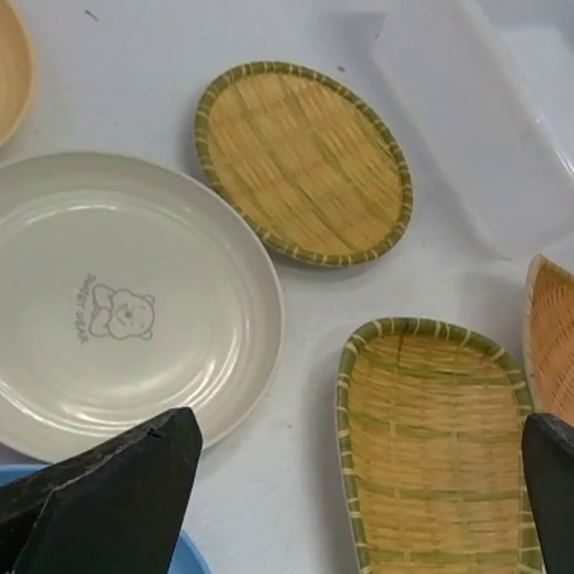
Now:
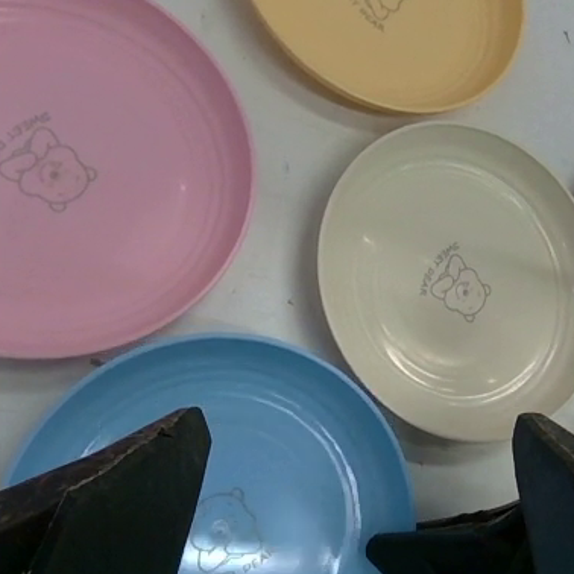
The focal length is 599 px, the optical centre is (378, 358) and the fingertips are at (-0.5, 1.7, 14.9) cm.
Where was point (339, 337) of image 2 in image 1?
[3, 436]
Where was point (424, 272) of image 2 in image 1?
[73, 320]
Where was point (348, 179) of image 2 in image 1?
out of view
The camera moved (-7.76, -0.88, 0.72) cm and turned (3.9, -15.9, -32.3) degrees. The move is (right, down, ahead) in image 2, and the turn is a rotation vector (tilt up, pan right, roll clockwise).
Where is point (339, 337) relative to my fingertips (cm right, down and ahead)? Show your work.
Match in image 1: (3, 436)
Lens distortion: small
With the camera's turn undone = (3, 436) rotated by (-3.9, 15.9, 32.3) degrees = (201, 318)
Shift in x = 201 − 339 = -138 px
Pixels from centre = 201 − 378 = -177 px
Depth = (focal length × move right − pixels from centre × move ahead) ÷ shift = (599 × (-7.76) − (-177) × 0.72) ÷ (-138) = (-4648.24 − (-127.44)) ÷ (-138) = -4520.8 ÷ (-138) = 32.8 cm
Right of the camera = (x − centre x) × depth ÷ focal length = (339 − 378) × 32.8 ÷ 599 = -2.1 cm
Down from the camera = (y − centre y) × depth ÷ focal length = (337 − 358) × 32.8 ÷ 599 = -1.1 cm
Offset = (right, down, depth) − fingertips = (-2.1, -1.1, 32.8) − (-0.5, 1.7, 14.9) = (-1.6, -2.8, 17.9) cm
Between the fingers? no
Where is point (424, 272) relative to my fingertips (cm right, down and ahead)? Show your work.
Match in image 1: (73, 320)
Lens distortion: small
With the camera's turn undone = (73, 320) rotated by (-3.9, 15.9, 32.3) degrees = (303, 261)
Shift in x = 303 − 424 = -121 px
Pixels from centre = 303 − 378 = -75 px
Depth = (focal length × move right − pixels from centre × move ahead) ÷ shift = (599 × (-7.76) − (-75) × 0.72) ÷ (-121) = (-4648.24 − (-54)) ÷ (-121) = -4594.24 ÷ (-121) = 38.0 cm
Right of the camera = (x − centre x) × depth ÷ focal length = (424 − 378) × 38.0 ÷ 599 = 2.9 cm
Down from the camera = (y − centre y) × depth ÷ focal length = (272 − 358) × 38.0 ÷ 599 = -5.5 cm
Offset = (right, down, depth) − fingertips = (2.9, -5.5, 38.0) − (-0.5, 1.7, 14.9) = (3.4, -7.2, 23.1) cm
Between the fingers? no
